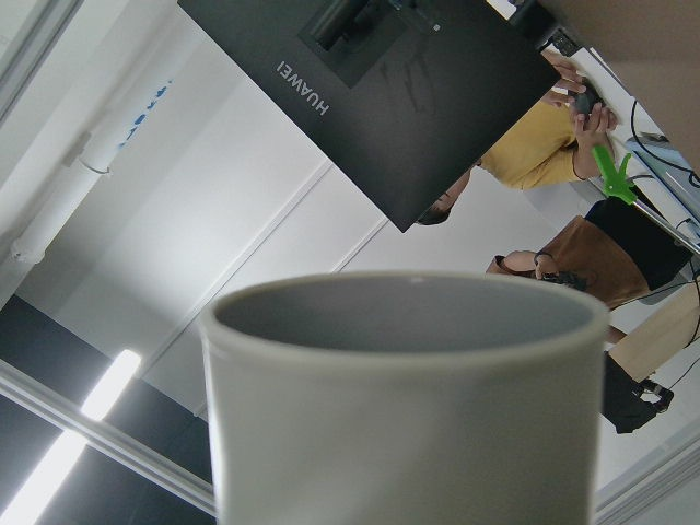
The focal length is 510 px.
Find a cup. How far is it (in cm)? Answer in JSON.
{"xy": [397, 398], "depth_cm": 7.5}
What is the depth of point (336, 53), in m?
0.760
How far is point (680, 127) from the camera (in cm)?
62.8
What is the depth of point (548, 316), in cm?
13.5
